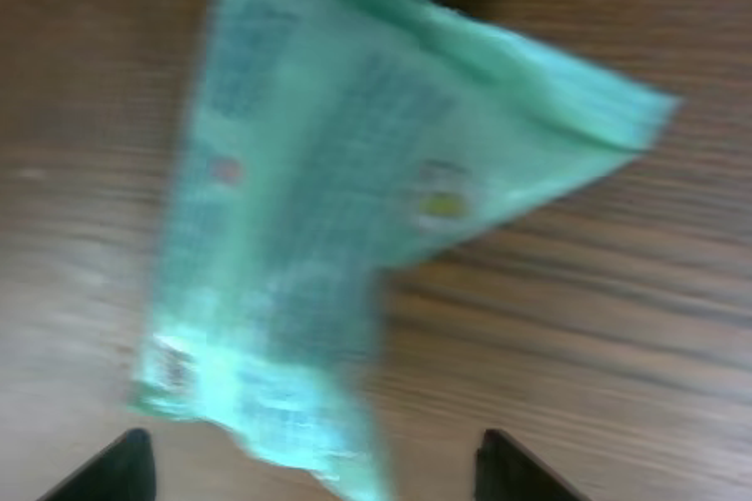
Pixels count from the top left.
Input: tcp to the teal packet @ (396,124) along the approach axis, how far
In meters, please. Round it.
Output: 0.03
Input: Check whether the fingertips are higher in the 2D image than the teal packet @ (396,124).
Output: no
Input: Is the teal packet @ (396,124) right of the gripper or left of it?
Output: right
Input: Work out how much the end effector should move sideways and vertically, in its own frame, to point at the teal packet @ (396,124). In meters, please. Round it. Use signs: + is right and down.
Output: 0.02, -0.05
